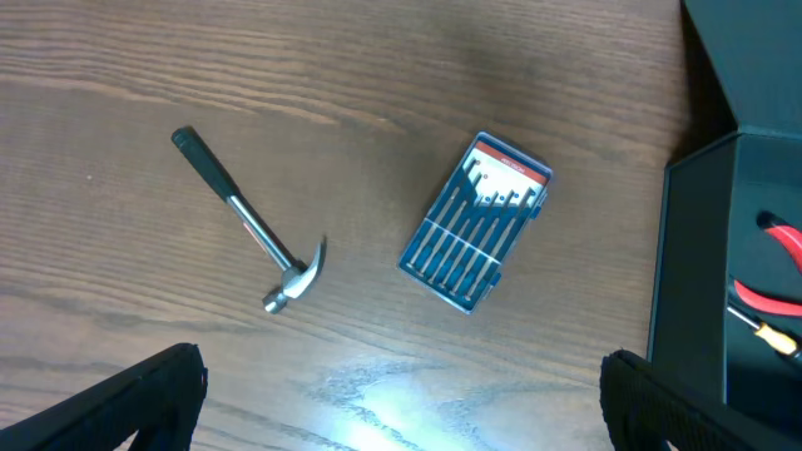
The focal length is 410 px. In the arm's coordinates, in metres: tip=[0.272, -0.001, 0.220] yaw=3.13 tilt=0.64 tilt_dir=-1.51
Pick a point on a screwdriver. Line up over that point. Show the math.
Screwdriver: at (781, 342)
Going straight down, the gripper lands at: (417, 321)
Offset right in the picture ≈ 0.260 m
Offset up in the picture ≈ -0.012 m
Picture right, in the arm's axes = (cos(yaw), sin(yaw)) = (cos(3.13), sin(3.13)) = (-1.000, 0.012)
Picture up, in the arm's axes = (-sin(yaw), cos(yaw)) = (-0.012, -1.000)
Move = offset right × picture right + offset up × picture up = 0.260 × (-1.000, 0.012) + (-0.012) × (-0.012, -1.000) = (-0.260, 0.015) m
New position = tip + move = (0.272, -0.001) + (-0.260, 0.015) = (0.012, 0.014) m
Length of the move = √((-0.260)² + 0.015²) = 0.260 m
Already lined up (within 0.02 m)? 0.260 ≥ 0.02, so no
